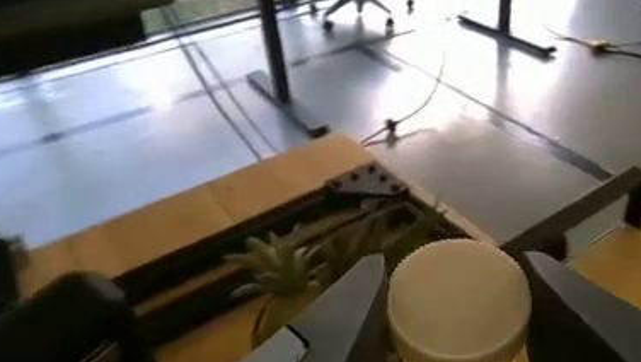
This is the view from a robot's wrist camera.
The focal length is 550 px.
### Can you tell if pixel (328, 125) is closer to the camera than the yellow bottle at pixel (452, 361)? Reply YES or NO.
NO

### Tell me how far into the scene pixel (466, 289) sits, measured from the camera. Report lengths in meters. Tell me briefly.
I'd estimate 0.09 m.

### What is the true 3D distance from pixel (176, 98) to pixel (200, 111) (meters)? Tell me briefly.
I get 0.23 m.

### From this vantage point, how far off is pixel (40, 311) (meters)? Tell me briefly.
0.19 m.

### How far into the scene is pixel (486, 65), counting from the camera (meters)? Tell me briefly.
About 2.75 m from the camera.

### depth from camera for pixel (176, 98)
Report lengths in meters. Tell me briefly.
It's 2.89 m away.

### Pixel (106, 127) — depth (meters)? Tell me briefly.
Maybe 2.71 m.

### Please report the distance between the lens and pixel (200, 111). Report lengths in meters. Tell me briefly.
The depth is 2.74 m.

